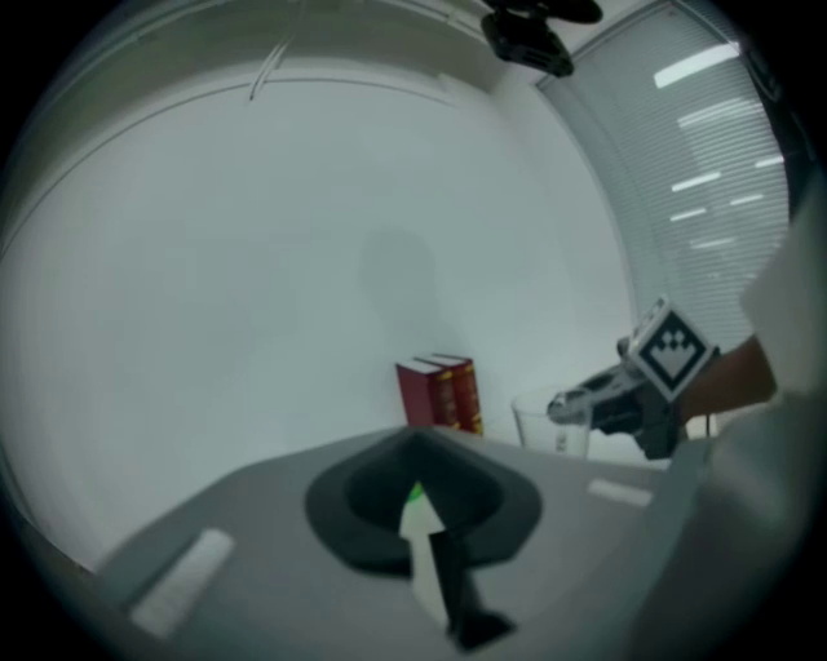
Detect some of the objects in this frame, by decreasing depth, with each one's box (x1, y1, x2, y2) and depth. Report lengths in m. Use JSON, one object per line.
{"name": "red book", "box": [417, 354, 483, 435], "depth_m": 0.330}
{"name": "red book", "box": [397, 360, 460, 429], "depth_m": 0.313}

